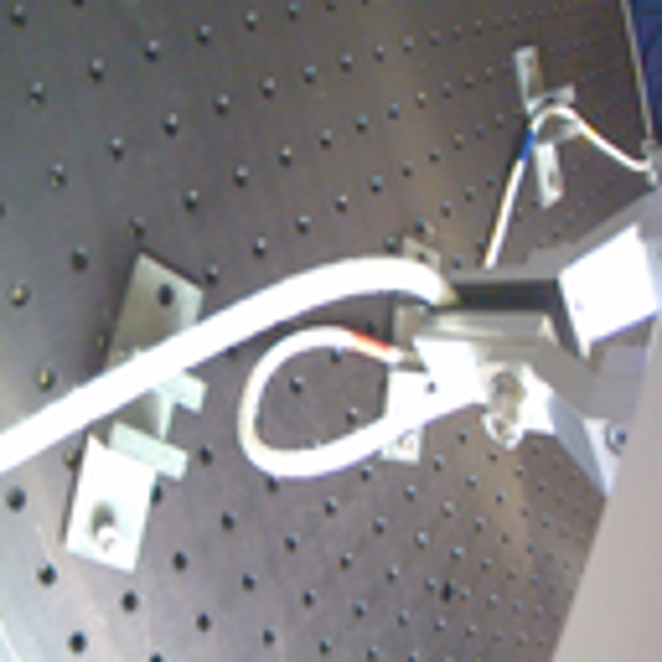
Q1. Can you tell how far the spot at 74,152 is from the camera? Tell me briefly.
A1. Roughly 18.5 centimetres.

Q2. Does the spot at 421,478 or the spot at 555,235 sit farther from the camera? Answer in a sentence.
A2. That would be the spot at 555,235.

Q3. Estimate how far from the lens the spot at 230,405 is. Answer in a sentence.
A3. It's roughly 22.6 centimetres from the lens.

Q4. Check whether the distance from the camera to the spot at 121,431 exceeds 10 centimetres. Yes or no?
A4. Yes.

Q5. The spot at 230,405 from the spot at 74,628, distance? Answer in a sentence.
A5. My estimate is 9.4 centimetres.

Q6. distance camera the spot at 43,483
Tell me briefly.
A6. 17.9 centimetres.

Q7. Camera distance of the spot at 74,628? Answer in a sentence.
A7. The spot at 74,628 sits about 18.4 centimetres away.

